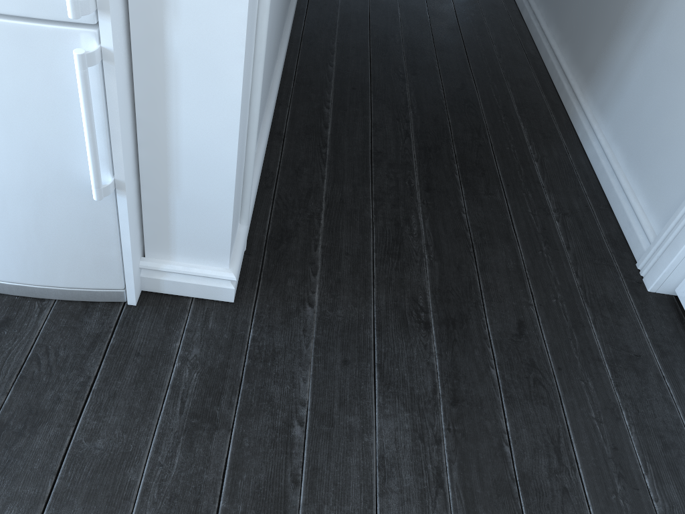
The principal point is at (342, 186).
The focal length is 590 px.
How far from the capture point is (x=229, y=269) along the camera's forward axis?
159cm

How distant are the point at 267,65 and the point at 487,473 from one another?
1339mm

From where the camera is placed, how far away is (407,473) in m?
1.38

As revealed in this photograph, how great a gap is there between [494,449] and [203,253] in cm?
89

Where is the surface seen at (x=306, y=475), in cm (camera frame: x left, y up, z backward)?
(8, -66, -134)

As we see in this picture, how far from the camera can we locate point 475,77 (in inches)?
114

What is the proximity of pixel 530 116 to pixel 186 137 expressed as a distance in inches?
73.6

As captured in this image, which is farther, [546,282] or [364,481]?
[546,282]

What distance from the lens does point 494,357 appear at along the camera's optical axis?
1.68 metres

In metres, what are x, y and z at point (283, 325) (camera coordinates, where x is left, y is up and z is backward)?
(0.16, -0.38, -1.63)

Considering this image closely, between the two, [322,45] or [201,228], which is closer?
[201,228]

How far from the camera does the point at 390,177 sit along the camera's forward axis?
2.20 meters

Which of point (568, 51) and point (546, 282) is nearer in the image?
point (546, 282)

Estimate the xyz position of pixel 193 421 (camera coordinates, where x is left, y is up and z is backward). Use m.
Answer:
(0.35, -0.55, -1.38)

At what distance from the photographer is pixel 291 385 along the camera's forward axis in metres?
1.50

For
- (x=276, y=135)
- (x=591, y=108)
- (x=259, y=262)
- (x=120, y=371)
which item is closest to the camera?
(x=120, y=371)

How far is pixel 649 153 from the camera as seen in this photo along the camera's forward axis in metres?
2.14

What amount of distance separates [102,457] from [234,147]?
0.74 meters

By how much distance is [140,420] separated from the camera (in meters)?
1.37

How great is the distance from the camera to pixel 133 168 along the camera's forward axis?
4.45 ft

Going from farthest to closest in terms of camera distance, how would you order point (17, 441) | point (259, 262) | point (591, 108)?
point (591, 108), point (259, 262), point (17, 441)

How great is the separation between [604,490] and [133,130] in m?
1.40

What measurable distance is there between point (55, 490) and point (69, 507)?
0.16 feet
